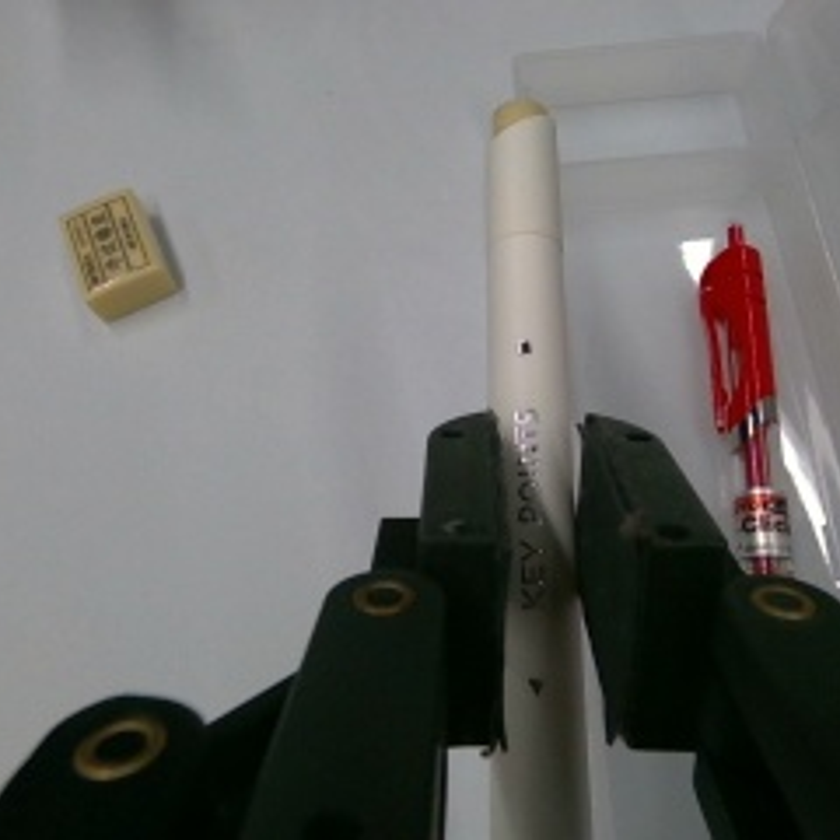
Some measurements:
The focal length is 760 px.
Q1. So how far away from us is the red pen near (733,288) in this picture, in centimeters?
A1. About 19.2 centimeters.

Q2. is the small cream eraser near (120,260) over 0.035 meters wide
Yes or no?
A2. No.

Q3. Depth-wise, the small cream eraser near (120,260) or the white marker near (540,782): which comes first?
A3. The white marker.

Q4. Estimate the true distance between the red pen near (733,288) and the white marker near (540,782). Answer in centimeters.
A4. About 14.5 centimeters.

